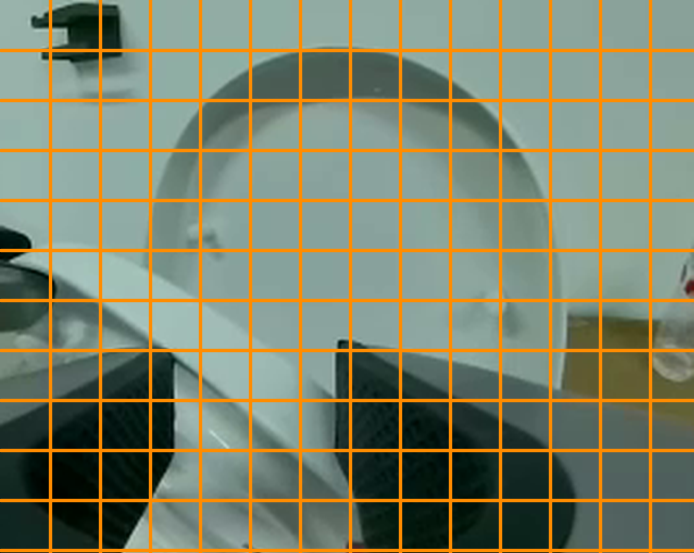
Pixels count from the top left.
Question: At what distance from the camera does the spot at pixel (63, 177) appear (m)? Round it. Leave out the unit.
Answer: 0.73

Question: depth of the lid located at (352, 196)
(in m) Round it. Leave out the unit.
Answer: 0.30

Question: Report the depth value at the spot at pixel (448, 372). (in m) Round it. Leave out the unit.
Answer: 0.10

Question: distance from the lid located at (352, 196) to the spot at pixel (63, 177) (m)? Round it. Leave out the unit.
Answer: 0.79

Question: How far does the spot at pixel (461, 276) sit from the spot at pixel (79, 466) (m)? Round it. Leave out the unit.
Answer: 0.25

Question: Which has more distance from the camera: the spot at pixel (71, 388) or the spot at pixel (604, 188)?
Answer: spot at pixel (604, 188)

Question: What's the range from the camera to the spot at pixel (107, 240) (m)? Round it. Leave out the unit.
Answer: 0.76

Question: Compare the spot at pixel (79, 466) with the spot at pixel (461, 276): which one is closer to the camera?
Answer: spot at pixel (79, 466)

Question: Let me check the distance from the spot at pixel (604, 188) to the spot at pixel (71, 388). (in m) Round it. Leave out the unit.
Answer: 0.54

